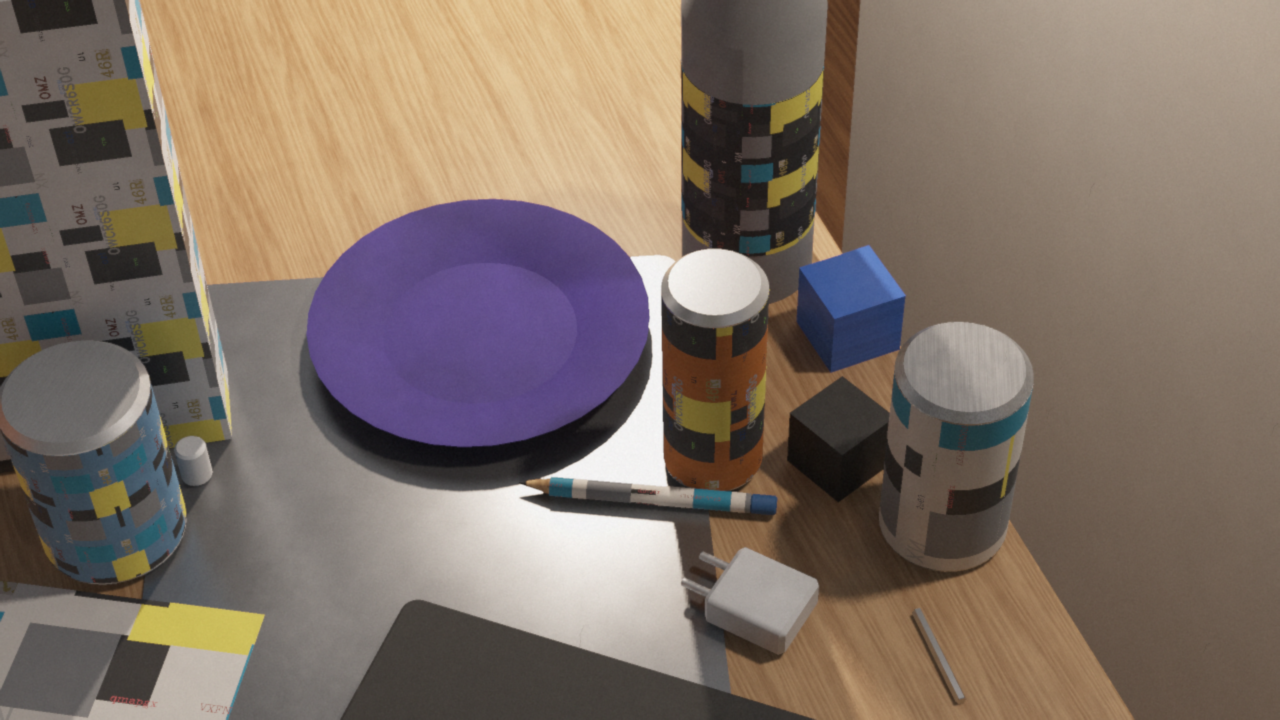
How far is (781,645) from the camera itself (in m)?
1.032

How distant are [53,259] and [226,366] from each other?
0.170m

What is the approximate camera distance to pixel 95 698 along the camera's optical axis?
1.029 metres

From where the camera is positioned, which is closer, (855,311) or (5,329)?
(5,329)

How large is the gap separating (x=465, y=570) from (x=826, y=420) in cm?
20.1

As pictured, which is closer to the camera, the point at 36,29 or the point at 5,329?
the point at 36,29

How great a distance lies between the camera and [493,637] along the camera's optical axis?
103.5 cm

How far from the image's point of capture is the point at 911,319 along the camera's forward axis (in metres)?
1.855

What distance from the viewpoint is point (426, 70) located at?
1353mm

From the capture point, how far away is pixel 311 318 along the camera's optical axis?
1179 millimetres

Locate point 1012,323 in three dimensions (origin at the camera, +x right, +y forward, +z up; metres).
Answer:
(0.290, 1.647, 0.028)

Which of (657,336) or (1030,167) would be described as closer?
(657,336)

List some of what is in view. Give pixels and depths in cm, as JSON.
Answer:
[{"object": "cylinder", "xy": [193, 460], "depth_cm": 110.3}]

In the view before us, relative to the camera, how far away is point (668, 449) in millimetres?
1101

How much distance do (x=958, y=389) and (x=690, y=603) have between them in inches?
7.01

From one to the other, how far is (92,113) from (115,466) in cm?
17.1

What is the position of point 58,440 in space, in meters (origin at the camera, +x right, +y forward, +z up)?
(-0.274, 0.997, -0.038)

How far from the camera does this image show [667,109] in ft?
4.339
